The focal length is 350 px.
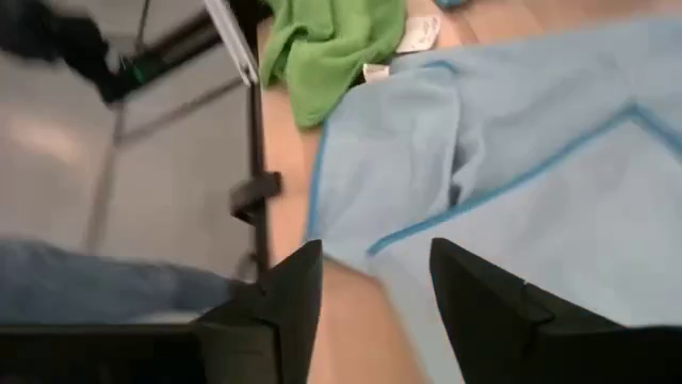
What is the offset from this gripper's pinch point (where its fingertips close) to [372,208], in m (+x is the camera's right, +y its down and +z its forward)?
(0.013, -0.008, 0.162)

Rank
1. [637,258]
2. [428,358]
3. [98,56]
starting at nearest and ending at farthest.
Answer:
[637,258] → [428,358] → [98,56]

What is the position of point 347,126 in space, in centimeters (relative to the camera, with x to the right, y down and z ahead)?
(0.5, -6.3, 31.8)

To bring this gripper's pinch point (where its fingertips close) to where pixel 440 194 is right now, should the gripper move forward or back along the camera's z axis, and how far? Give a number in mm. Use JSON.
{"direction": "forward", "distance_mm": 132}

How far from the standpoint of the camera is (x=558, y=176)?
0.223m

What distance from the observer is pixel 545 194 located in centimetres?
22.1

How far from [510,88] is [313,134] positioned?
179 millimetres

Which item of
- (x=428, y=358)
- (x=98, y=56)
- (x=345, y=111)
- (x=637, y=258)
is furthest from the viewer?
(x=98, y=56)

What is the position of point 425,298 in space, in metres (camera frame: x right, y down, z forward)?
(0.057, 0.070, 0.235)

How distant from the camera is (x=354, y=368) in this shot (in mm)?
241

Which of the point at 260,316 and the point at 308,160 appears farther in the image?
the point at 308,160

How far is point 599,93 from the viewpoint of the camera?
239 millimetres

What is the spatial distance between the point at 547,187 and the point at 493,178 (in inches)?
1.29

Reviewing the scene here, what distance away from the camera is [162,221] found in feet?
5.085

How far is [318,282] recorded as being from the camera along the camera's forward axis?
9.2 cm

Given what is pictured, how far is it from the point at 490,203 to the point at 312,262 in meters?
0.178

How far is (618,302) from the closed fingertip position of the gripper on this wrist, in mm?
160

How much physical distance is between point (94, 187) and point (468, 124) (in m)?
2.234

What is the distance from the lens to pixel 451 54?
11.88 inches

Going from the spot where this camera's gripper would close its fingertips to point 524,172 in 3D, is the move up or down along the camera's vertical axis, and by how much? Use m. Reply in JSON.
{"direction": "up", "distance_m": 0.034}

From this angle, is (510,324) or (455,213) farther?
(455,213)

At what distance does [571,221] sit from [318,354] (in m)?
0.194

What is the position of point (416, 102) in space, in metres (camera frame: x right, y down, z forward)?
(0.061, -0.076, 0.287)

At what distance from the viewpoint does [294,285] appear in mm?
73

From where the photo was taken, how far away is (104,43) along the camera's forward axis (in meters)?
0.500

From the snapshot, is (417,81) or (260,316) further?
(417,81)
